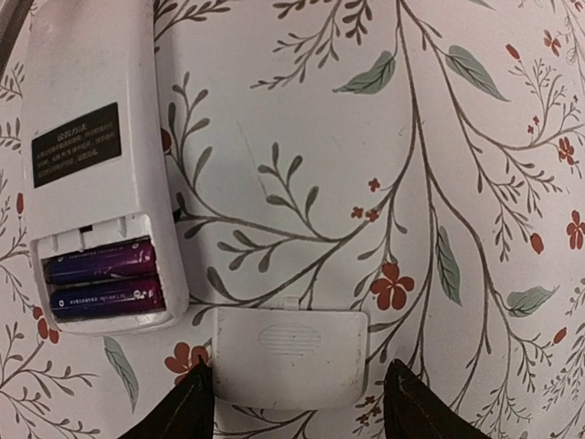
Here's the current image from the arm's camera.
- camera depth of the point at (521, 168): 9.9 cm
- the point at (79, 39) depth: 7.7 cm
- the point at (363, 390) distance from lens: 9.6 cm
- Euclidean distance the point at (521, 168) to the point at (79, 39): 17.0 cm
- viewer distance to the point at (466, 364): 9.8 cm
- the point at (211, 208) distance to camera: 9.6 cm
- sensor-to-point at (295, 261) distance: 9.7 cm
